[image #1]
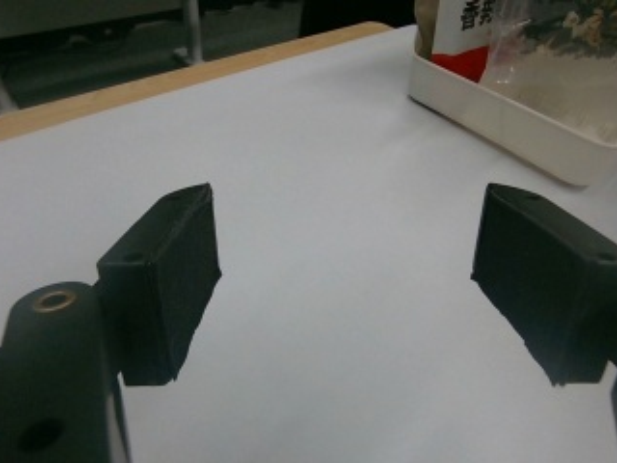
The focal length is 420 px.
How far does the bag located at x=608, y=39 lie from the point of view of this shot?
365 millimeters.
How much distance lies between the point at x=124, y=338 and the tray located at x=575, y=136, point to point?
379 millimeters.
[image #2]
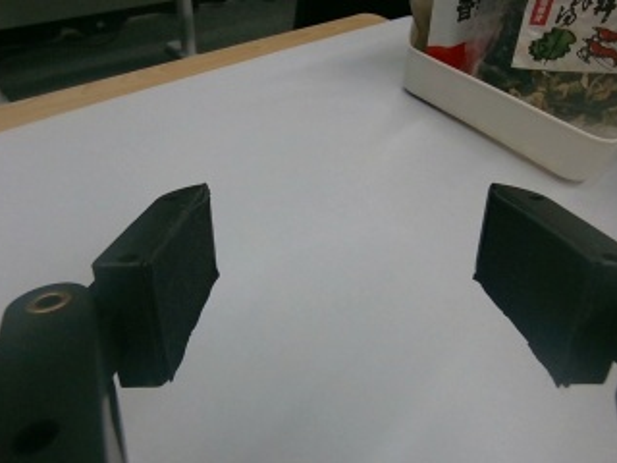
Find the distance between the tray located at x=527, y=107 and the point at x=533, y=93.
38 millimeters.
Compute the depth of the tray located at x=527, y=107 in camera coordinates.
355 millimeters.
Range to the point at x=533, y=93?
381 millimeters.
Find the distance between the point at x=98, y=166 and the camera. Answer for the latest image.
325 millimeters.
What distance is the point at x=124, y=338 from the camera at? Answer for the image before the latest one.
78 millimeters.
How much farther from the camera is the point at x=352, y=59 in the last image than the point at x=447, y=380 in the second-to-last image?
278 millimeters.
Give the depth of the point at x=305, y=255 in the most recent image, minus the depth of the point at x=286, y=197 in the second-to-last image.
-48 millimeters.
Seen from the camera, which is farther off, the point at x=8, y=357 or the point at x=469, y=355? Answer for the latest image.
The point at x=469, y=355.
